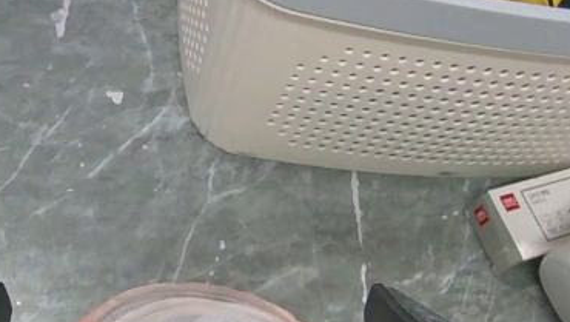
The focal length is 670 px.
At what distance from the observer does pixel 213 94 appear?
0.427 meters

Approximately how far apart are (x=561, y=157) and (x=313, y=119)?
0.203 metres

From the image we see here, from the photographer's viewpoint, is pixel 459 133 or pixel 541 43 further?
pixel 459 133

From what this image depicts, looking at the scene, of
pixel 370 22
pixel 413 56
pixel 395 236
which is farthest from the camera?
pixel 395 236

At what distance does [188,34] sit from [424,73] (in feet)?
0.500

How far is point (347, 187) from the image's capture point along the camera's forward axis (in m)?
0.496

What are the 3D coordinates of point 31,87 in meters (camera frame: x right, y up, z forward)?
(-0.181, 0.053, 0.464)

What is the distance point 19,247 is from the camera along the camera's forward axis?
40.5 centimetres

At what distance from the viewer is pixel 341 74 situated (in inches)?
15.10

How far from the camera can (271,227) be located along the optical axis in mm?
462

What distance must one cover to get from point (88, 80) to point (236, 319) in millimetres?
205

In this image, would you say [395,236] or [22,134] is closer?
[22,134]

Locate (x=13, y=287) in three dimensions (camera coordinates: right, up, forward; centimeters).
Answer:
(-16.8, -7.8, 39.1)

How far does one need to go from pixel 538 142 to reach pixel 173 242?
0.848 ft

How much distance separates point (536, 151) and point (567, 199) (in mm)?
43

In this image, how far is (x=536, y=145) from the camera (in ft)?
1.581

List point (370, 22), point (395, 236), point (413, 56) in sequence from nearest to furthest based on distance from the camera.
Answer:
1. point (370, 22)
2. point (413, 56)
3. point (395, 236)

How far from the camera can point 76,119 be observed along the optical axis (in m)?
0.461

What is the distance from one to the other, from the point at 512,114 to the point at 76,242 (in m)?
0.287

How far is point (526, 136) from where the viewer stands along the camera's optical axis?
464 mm

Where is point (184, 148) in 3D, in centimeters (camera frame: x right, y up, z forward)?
(-7.3, 0.8, 47.4)

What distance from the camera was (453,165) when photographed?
49.1 centimetres

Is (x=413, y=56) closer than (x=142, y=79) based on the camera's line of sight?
Yes
